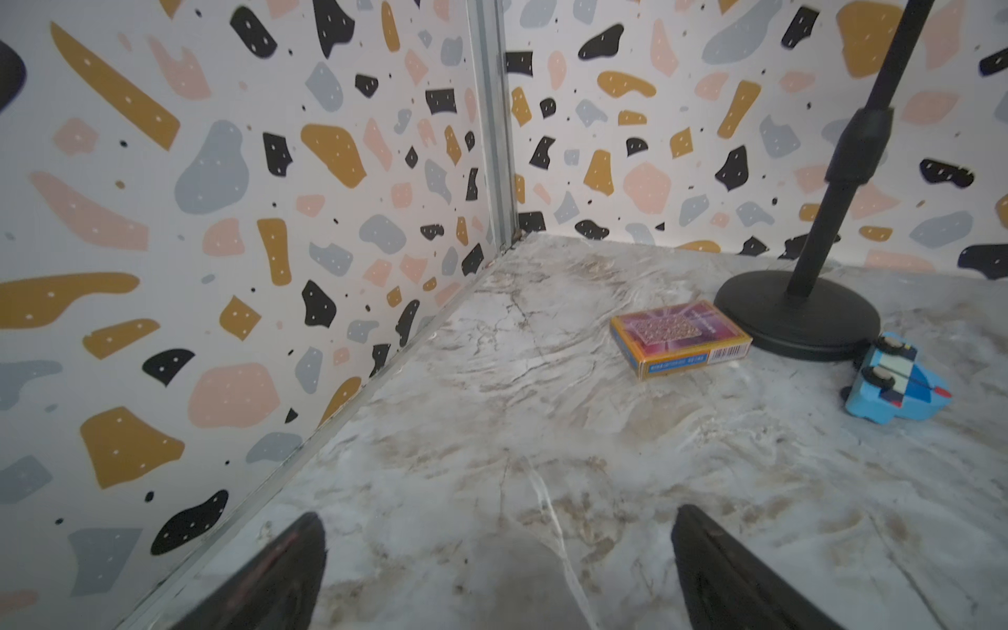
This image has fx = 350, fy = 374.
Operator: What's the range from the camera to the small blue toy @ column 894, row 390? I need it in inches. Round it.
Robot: 9in
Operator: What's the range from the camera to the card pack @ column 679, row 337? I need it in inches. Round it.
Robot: 11in
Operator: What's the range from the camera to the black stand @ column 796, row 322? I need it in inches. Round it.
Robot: 11in
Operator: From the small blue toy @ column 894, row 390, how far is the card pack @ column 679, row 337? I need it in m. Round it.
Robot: 0.12m
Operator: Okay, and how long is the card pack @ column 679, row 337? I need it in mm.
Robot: 96mm
